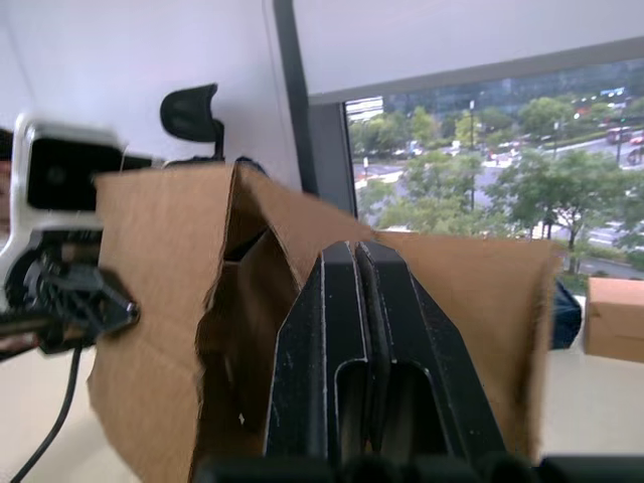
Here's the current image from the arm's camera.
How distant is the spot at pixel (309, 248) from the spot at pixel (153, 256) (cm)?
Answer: approx. 6.1 cm
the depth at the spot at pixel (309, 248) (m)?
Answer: approx. 0.102 m
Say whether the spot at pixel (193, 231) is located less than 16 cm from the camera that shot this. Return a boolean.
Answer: true
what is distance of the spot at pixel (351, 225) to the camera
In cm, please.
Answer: approx. 12.1 cm
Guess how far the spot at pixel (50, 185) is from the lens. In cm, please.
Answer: approx. 18.4 cm
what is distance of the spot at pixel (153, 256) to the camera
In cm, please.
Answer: approx. 13.2 cm
